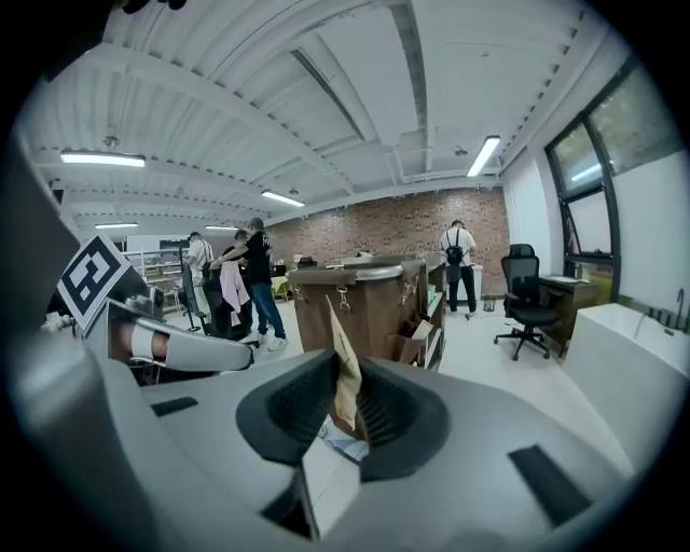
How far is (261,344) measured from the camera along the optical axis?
1.999m

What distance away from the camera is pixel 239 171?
244.7 centimetres

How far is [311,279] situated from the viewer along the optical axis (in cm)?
43.3

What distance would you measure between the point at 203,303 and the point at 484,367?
12.947 feet

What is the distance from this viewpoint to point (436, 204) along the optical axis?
310.7 centimetres

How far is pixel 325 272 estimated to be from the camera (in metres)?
0.401

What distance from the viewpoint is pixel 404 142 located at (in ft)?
6.756

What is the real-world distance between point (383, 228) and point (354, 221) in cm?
79.1

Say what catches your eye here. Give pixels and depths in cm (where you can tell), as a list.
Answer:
- envelope [344, 355]
- cart [361, 302]: 36.3 cm

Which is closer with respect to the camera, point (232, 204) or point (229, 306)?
point (229, 306)

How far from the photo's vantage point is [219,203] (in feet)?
11.420

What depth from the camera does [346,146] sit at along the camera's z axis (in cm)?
214.0

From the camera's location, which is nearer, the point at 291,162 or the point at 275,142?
the point at 275,142

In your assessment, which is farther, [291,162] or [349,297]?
[291,162]

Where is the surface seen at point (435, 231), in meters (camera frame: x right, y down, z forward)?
(1.895, -0.918, 3.186)

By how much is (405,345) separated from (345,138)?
2.788 metres

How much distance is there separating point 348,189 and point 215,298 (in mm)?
3495

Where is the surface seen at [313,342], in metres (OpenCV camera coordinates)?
(-0.118, 0.240, 0.538)
